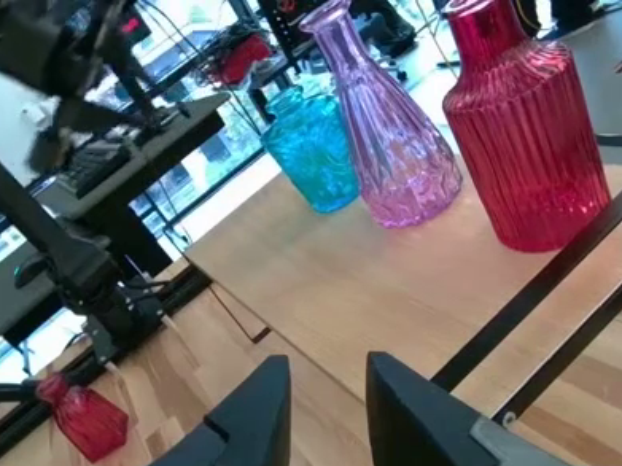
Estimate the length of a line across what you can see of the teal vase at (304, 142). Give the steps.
Actual span ≈ 10.2 cm
Opposite edges: (292, 87), (321, 211)
Apparent span = √((321 - 292)² + (211 - 87)²) = 127 px
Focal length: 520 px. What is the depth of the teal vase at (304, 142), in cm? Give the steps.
Distance from the camera = focal length × actual span / apparent span = 520 × 10.2 / 127 = 41.8 cm
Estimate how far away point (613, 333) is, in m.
0.378
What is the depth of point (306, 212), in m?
0.462
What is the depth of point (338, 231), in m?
0.407
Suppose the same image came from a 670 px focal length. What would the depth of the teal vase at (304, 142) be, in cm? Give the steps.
Distance from the camera = focal length × actual span / apparent span = 670 × 10.2 / 127 = 53.8 cm
